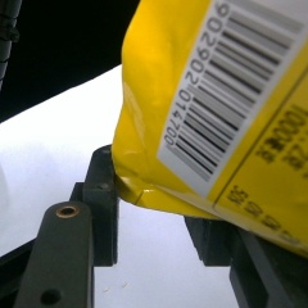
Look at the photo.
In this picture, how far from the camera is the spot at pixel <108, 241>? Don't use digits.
Eight centimetres.
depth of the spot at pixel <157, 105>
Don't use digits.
Seven centimetres.
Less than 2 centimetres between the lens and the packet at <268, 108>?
No.
